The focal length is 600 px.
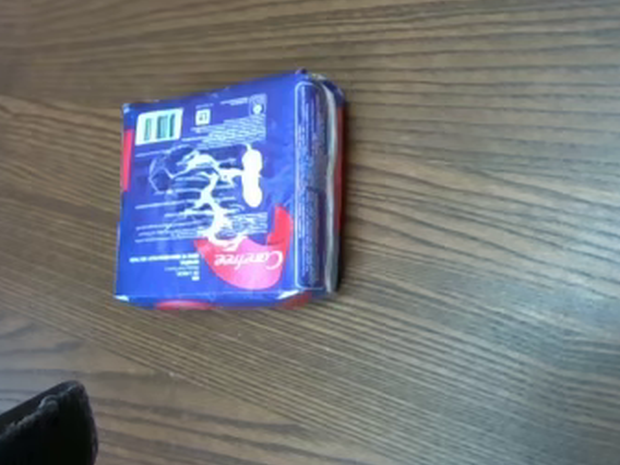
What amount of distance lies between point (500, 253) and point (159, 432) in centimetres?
24.3

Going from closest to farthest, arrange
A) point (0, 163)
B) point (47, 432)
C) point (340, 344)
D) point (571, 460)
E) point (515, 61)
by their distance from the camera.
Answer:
point (47, 432)
point (571, 460)
point (515, 61)
point (340, 344)
point (0, 163)

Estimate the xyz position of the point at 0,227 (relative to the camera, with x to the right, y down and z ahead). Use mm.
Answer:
(-237, -5, 493)

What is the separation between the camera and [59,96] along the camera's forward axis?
1.581 feet

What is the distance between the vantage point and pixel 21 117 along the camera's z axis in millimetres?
499

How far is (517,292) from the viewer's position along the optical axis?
0.303 metres

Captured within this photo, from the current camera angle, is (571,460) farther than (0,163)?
No

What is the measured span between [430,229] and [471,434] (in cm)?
10.9

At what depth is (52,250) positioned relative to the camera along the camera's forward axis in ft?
1.522

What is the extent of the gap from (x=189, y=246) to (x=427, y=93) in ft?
0.521

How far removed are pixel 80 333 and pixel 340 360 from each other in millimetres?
200

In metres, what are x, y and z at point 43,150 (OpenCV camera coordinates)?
(-0.203, -0.064, 0.483)

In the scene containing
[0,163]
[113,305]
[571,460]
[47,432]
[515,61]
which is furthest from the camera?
[0,163]

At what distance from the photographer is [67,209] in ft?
1.516

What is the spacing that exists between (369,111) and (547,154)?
10.8 cm

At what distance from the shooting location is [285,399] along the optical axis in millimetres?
360

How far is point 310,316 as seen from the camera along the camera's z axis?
1.176 ft

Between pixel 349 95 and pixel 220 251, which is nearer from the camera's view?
pixel 220 251

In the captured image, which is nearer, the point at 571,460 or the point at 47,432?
the point at 47,432

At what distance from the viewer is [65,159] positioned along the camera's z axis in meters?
0.470

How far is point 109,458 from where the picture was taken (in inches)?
16.37

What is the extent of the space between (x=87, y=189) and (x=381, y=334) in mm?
250

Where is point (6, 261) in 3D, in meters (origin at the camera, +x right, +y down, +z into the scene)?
(-0.229, 0.021, 0.485)
